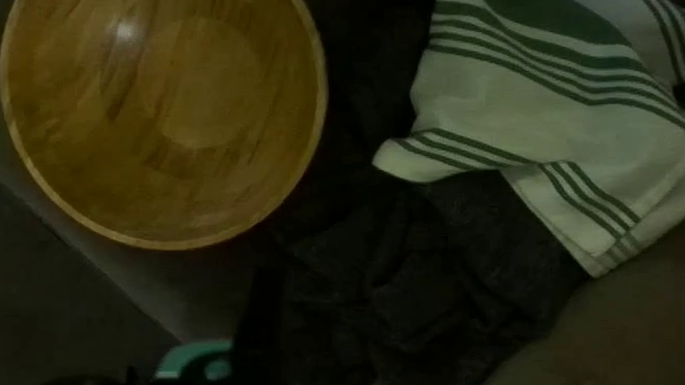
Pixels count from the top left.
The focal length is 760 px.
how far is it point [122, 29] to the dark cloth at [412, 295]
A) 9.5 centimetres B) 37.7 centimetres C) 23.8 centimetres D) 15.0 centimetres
B
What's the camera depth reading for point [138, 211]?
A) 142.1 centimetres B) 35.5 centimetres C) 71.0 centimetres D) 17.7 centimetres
C
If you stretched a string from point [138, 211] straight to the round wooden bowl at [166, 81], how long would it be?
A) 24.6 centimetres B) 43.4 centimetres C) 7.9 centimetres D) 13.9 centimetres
D
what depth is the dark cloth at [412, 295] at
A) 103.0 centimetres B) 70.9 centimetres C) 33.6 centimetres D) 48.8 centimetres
B
